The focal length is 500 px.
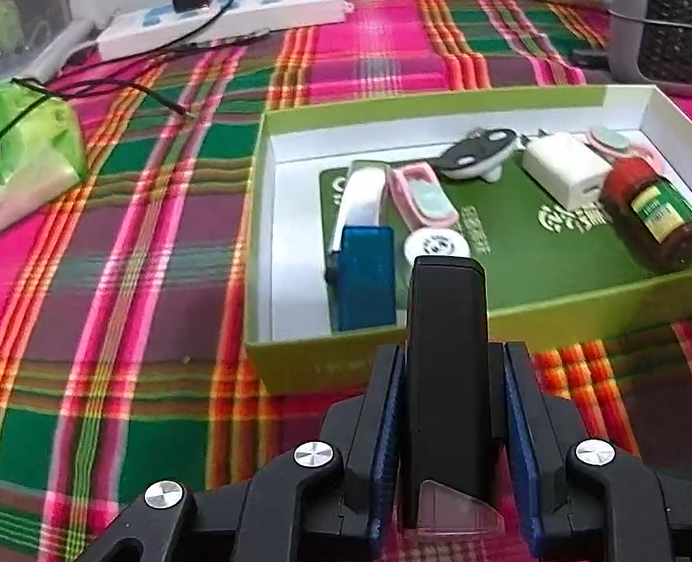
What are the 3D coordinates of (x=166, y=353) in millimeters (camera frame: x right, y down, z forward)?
(-79, 32, 206)

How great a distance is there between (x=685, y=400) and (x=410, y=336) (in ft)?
0.442

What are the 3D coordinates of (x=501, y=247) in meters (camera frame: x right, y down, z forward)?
(0.071, -0.015, 0.221)

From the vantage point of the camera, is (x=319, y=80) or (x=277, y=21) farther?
(x=277, y=21)

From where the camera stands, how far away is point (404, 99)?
0.252 m

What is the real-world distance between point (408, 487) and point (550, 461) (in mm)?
32

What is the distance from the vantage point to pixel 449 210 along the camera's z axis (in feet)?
0.689

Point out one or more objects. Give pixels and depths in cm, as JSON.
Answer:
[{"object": "green box", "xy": [327, 362], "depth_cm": 17.1}, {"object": "plaid-covered desk", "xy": [126, 328], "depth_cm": 21.7}]

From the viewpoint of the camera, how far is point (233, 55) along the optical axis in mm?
393

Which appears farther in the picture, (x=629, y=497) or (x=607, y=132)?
(x=607, y=132)

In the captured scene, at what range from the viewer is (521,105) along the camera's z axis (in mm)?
257

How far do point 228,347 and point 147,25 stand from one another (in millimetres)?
371

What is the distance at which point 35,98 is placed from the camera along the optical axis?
294 mm

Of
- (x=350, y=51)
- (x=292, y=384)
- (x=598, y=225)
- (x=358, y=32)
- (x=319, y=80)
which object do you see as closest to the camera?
(x=292, y=384)

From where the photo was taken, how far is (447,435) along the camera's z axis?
0.318 ft

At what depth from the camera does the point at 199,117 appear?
323mm

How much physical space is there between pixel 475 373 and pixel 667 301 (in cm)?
12.1

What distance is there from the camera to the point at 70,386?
198 millimetres
